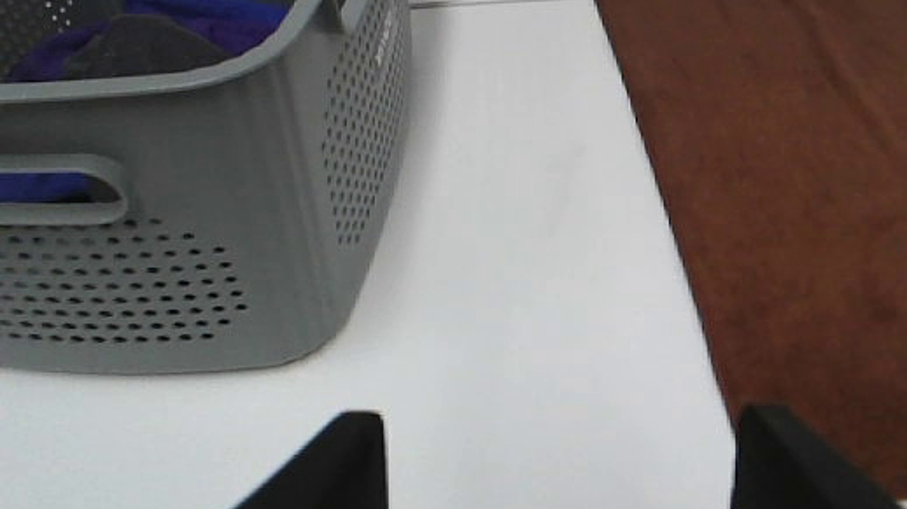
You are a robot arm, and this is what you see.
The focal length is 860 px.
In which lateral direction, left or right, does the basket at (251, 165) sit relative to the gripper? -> left
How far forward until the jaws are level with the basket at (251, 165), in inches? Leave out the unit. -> 9.5
